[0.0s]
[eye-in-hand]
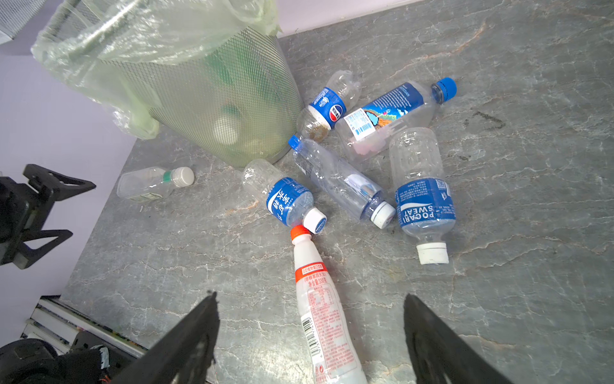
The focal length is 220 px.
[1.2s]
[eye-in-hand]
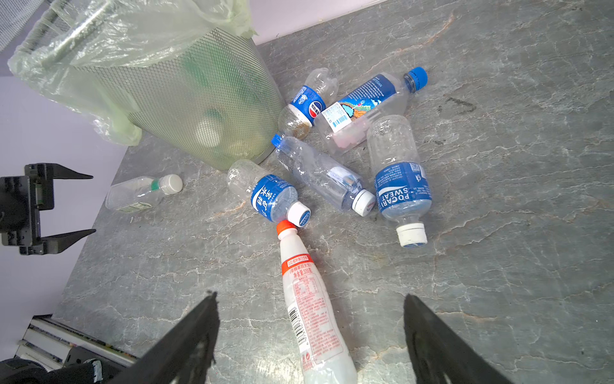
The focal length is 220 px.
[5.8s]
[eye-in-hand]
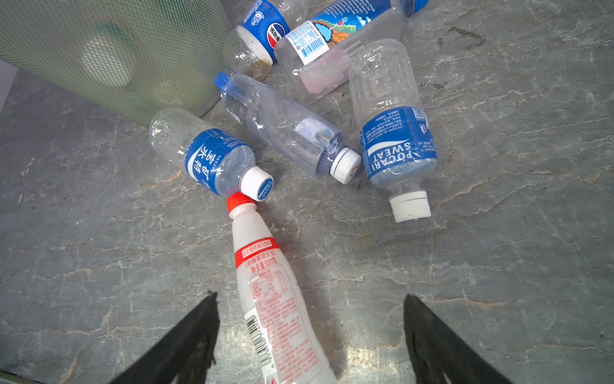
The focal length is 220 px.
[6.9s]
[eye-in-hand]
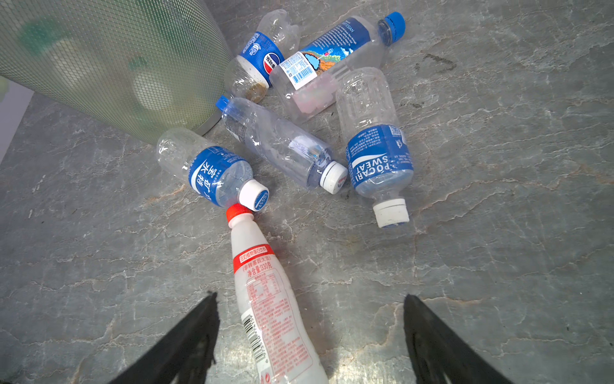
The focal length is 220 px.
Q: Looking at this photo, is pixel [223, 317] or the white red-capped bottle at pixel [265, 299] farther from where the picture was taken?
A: Pixel [223, 317] sits farther back.
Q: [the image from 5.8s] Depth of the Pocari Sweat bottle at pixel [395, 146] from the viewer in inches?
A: Estimated at 7.1 in.
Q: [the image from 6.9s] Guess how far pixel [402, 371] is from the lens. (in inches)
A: 8.1 in.
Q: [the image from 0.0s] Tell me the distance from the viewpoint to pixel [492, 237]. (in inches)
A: Maybe 10.5 in.
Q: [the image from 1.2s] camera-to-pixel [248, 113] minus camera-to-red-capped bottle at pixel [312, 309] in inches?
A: Pixel [248, 113] is 4.2 in farther back.
